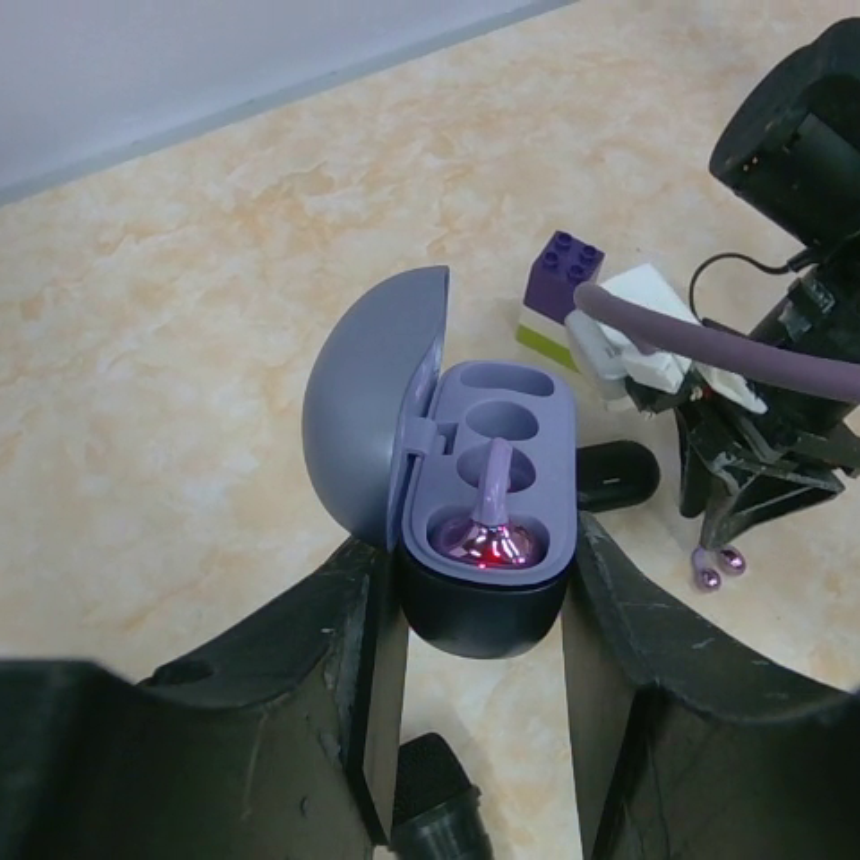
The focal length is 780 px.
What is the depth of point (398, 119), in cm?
58.6
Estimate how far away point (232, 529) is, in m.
0.433
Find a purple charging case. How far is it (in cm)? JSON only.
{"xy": [404, 425], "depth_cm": 12.1}
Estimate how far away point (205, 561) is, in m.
0.423
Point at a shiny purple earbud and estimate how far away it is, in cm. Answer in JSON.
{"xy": [477, 538], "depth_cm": 11.5}
